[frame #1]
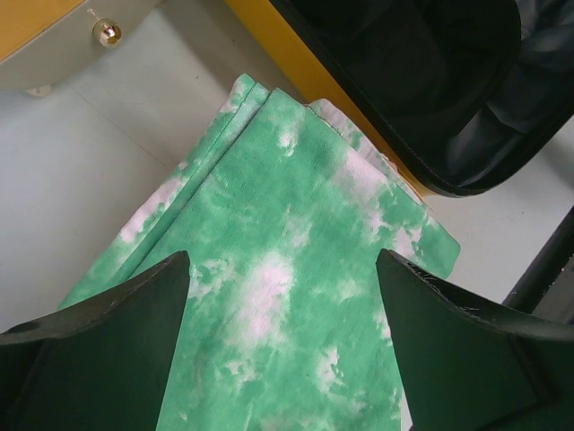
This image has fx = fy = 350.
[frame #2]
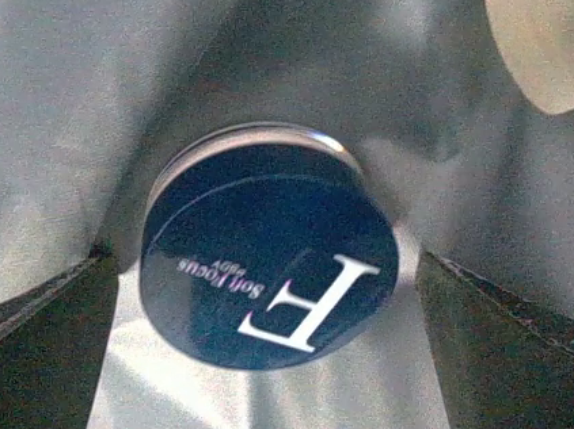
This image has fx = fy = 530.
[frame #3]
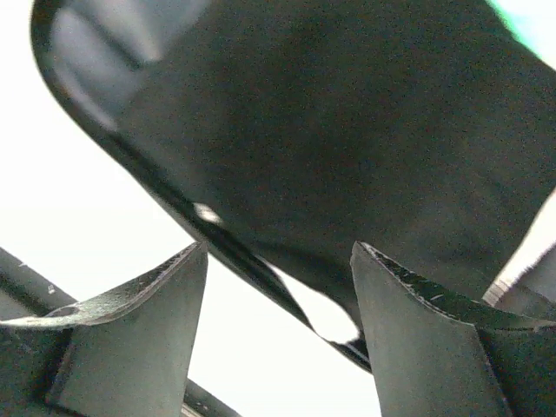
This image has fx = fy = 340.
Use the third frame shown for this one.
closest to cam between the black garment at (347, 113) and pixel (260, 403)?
black garment at (347, 113)
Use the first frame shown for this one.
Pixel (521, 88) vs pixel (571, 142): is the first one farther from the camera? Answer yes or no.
No
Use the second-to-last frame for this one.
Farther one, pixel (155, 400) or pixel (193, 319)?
pixel (155, 400)
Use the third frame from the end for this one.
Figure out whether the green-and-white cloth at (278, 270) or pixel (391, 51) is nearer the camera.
green-and-white cloth at (278, 270)
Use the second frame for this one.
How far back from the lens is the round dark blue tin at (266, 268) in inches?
5.1
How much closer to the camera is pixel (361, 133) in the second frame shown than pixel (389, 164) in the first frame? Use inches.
5.0
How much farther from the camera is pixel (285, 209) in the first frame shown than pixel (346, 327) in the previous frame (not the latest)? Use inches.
4.1
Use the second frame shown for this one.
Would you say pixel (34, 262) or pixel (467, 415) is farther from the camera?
pixel (34, 262)
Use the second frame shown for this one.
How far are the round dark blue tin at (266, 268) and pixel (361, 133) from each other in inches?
1.6
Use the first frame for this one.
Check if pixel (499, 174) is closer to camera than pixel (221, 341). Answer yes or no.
No
